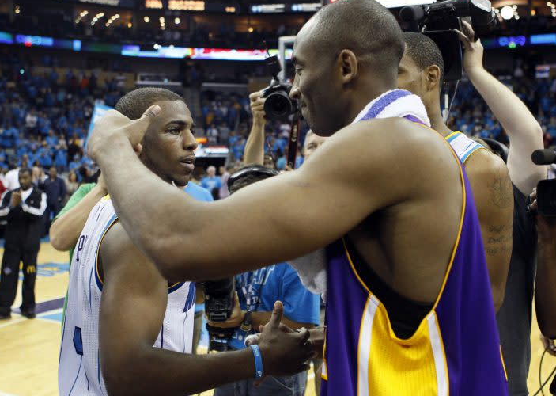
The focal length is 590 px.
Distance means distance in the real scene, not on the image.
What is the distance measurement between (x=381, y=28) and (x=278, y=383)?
189 centimetres

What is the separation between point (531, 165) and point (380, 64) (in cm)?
148

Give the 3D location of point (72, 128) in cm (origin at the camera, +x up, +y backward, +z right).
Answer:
(277, -2375, -824)

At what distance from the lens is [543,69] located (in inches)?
1013

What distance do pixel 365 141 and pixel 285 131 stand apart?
2516 cm

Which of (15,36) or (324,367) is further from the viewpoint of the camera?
(15,36)

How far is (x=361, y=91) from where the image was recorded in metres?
1.33

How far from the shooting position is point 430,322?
3.99 ft

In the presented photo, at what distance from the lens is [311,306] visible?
2964 mm

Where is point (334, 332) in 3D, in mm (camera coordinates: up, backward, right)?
(-285, -1261, 121)

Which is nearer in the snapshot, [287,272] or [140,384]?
[140,384]

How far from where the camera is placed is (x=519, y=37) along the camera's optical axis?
25337mm

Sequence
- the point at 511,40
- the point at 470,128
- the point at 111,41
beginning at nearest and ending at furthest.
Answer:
1. the point at 470,128
2. the point at 511,40
3. the point at 111,41

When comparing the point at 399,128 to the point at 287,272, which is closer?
the point at 399,128

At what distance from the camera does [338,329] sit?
4.12 ft

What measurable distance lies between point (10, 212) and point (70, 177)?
26.8ft

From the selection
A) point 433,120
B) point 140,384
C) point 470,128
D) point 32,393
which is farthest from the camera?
point 470,128

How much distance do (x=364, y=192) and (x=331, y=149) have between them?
11 centimetres

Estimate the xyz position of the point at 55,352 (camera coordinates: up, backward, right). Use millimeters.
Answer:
(-1583, -6062, -2276)

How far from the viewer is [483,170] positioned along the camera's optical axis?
6.91 feet

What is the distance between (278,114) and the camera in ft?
11.5

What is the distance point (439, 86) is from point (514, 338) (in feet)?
3.53

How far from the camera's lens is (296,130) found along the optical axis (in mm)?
4166
